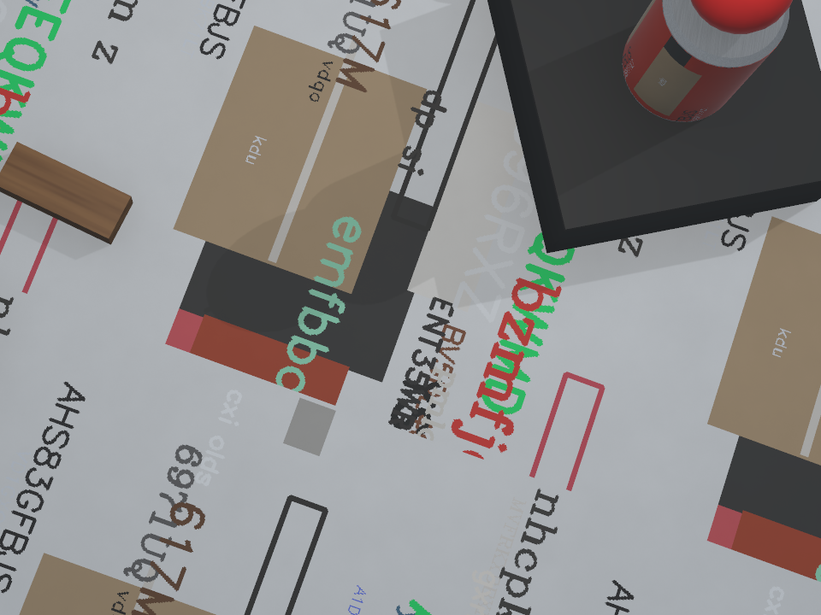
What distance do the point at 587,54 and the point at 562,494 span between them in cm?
28.0

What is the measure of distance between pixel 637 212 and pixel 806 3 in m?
0.226

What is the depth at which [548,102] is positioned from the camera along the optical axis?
1000 mm

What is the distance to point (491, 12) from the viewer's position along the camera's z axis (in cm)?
107.0

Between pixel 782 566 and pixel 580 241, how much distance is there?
245 mm

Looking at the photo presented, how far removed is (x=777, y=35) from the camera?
0.904 meters

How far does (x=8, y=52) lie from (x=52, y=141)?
0.067 meters

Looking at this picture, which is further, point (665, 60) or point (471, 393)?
point (471, 393)

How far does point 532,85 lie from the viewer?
3.283ft

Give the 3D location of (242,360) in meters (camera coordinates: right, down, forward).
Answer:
(-0.107, 0.034, 1.013)

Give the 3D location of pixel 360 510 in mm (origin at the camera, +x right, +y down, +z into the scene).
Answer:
(-31, 128, 1002)

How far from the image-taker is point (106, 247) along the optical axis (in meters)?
1.019

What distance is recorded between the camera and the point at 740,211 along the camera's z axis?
41.18 inches

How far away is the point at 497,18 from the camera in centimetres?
105.5

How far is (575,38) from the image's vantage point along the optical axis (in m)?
1.009

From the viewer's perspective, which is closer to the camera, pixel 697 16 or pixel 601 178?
pixel 697 16
